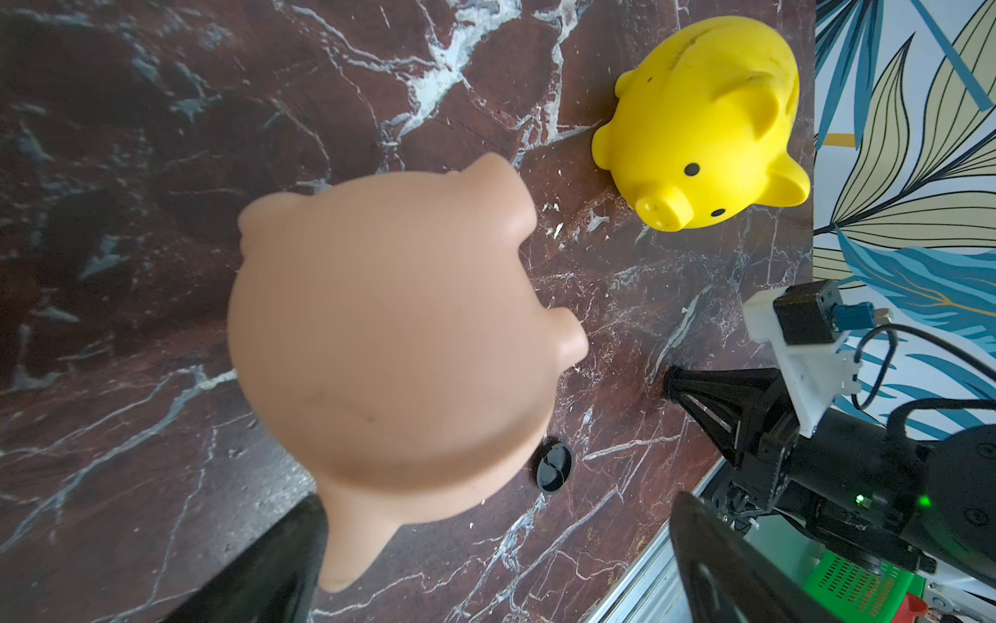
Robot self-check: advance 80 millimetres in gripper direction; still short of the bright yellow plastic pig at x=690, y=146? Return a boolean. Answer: True
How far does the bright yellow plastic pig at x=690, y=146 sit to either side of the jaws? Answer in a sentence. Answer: It comes to 105 millimetres right.
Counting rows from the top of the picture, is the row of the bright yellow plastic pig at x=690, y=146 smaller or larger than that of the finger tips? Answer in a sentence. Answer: The row number is smaller for the bright yellow plastic pig at x=690, y=146.
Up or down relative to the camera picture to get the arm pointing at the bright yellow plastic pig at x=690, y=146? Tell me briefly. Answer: Needs to go up.
